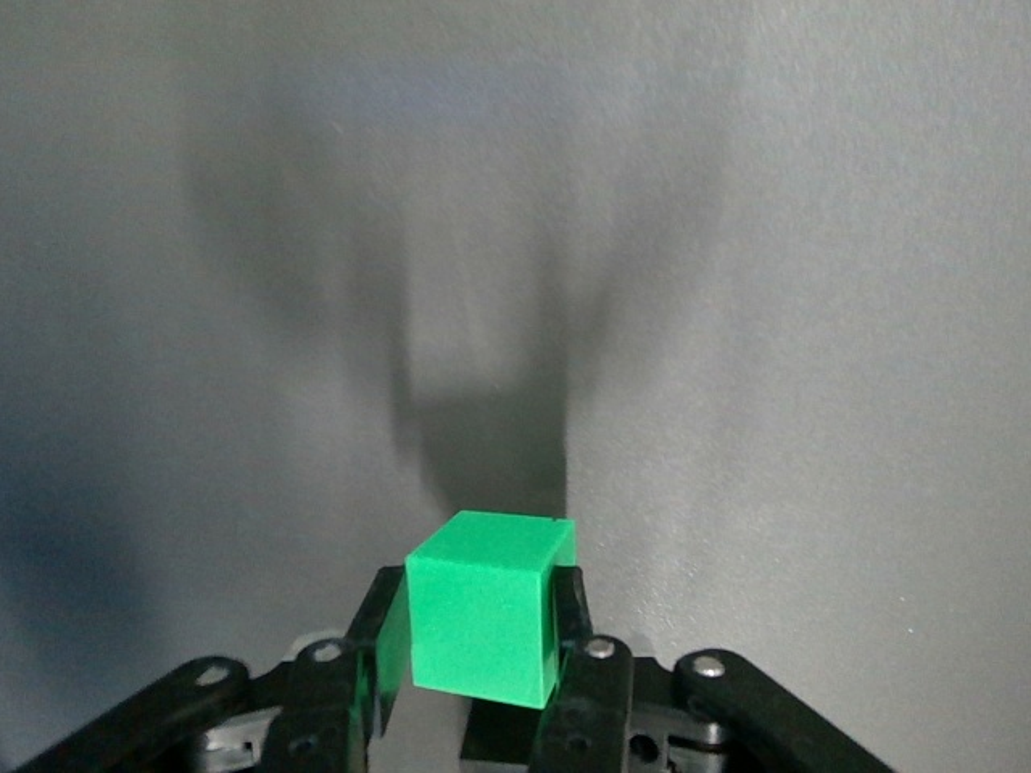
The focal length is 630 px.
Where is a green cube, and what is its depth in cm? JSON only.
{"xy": [480, 572], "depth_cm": 14.5}
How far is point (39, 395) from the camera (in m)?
0.20
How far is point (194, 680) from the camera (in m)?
0.11
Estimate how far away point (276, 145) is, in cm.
16.8
